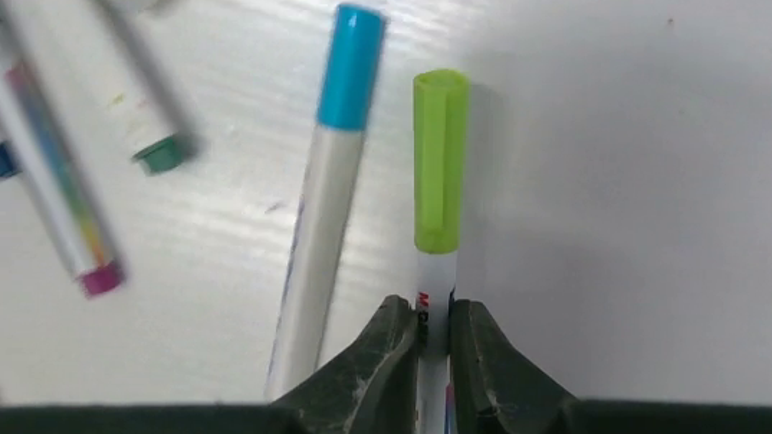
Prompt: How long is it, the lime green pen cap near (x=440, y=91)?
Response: The physical length of the lime green pen cap near (x=440, y=91) comes to roughly 4.2 cm.

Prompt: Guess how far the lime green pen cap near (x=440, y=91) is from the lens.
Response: From where the picture was taken, the lime green pen cap near (x=440, y=91) is about 12.1 cm away.

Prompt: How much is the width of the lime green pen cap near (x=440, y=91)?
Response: The breadth of the lime green pen cap near (x=440, y=91) is about 1.1 cm.

